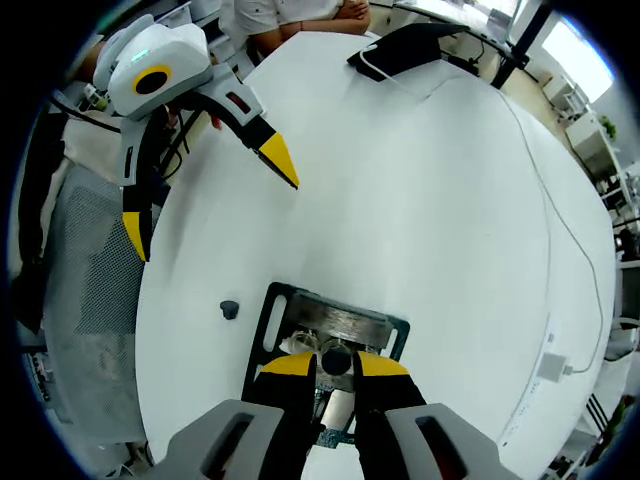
camera-to-dark vise at <299, 309> distance ... 147 millimeters.
point <508, 310> depth ... 186 millimeters.
point <318, 183> camera distance ... 207 millimeters.
depth of point <420, 95> ... 231 millimeters.
depth to the dark rubber stopper at <336, 355> ... 120 millimeters.
lens-to-point <243, 345> distance ... 183 millimeters.
